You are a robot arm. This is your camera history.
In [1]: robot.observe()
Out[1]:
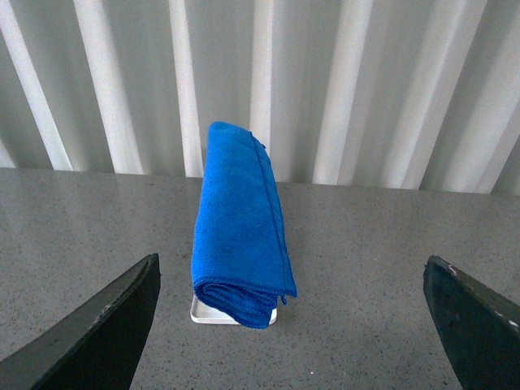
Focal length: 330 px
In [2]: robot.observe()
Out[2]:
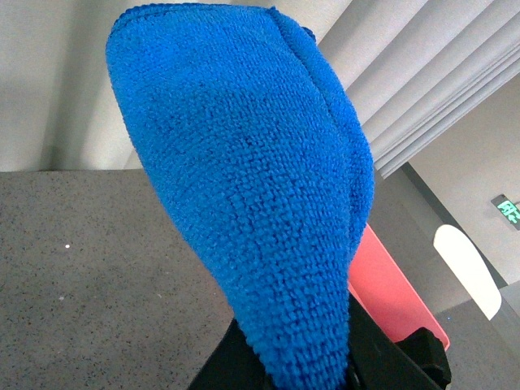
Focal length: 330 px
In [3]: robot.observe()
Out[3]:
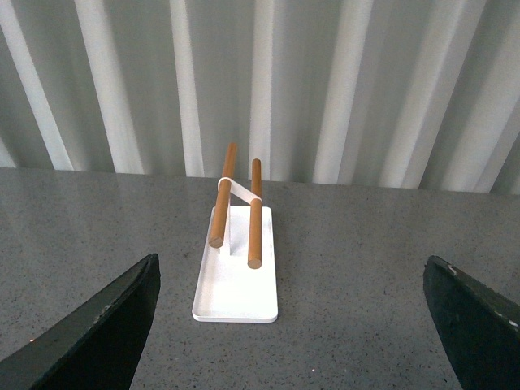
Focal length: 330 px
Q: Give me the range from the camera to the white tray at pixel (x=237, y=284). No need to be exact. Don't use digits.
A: Eighteen inches
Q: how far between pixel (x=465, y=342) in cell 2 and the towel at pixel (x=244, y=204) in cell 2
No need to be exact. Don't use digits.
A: Thirty-four inches
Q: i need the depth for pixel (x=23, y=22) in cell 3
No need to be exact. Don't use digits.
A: Twenty-two inches
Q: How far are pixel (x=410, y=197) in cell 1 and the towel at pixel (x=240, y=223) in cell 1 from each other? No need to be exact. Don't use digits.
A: Nineteen inches
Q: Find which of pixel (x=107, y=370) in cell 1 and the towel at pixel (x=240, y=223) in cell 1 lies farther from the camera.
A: The towel at pixel (x=240, y=223) in cell 1
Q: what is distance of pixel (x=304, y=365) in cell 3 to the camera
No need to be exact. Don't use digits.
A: Fourteen inches
